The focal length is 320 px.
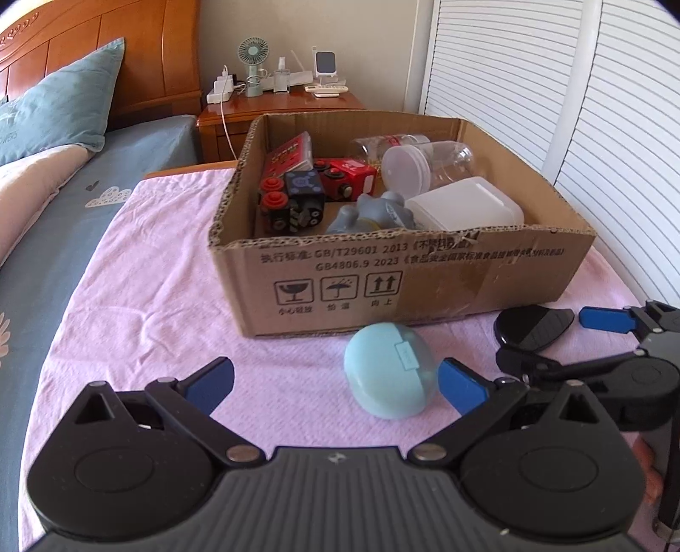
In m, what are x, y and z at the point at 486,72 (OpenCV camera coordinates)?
(0.432, -0.613, 0.685)

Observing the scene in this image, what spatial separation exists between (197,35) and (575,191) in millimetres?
1109

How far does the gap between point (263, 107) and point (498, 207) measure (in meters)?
0.766

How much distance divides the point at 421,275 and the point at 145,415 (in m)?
0.148

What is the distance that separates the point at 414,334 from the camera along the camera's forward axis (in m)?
0.181

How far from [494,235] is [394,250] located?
59 millimetres

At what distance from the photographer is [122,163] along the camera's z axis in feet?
1.898

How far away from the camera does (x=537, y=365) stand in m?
0.146

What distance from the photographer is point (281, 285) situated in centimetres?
16.3

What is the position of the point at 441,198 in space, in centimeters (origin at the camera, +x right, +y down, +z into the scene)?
(7.7, -6.3, 21.9)

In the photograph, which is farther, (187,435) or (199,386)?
(199,386)

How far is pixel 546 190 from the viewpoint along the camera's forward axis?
219mm

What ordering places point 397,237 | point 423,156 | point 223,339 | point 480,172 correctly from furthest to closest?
point 480,172
point 423,156
point 223,339
point 397,237

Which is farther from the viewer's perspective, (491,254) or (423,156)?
(423,156)

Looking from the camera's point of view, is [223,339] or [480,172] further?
[480,172]

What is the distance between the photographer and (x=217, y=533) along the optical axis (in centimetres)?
3.6

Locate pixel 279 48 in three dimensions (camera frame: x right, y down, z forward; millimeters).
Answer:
(-208, -857, 898)

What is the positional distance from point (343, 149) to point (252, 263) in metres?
0.260

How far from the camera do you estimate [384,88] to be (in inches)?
43.10

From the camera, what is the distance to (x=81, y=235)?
39.9cm

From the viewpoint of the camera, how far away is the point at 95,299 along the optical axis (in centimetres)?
20.8

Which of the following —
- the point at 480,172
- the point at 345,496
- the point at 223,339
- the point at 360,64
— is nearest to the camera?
the point at 345,496

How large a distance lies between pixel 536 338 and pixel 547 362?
5.4cm
